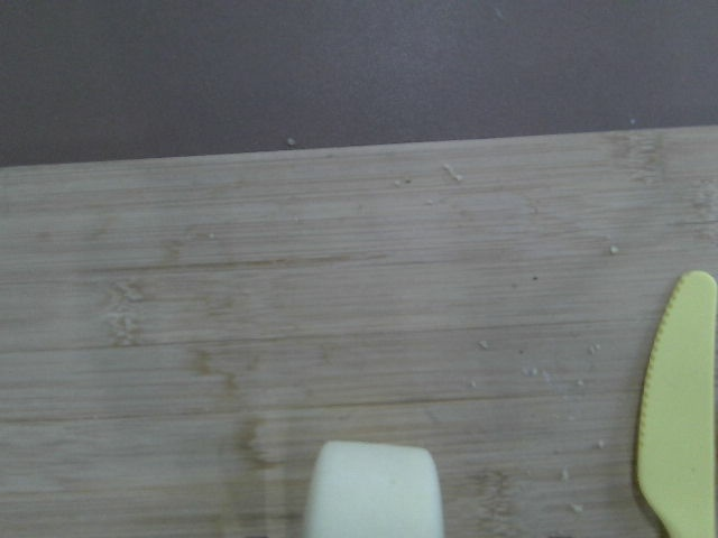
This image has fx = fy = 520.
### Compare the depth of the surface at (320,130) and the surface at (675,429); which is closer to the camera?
The surface at (675,429).

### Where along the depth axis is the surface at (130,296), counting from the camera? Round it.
17 centimeters.

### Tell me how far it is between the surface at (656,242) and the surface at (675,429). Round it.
6 centimeters.

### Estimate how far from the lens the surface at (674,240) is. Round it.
17 centimeters.

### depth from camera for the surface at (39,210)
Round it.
18 centimeters.

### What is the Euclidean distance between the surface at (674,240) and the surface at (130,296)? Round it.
18 centimeters.

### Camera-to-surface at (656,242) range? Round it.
17 centimeters.

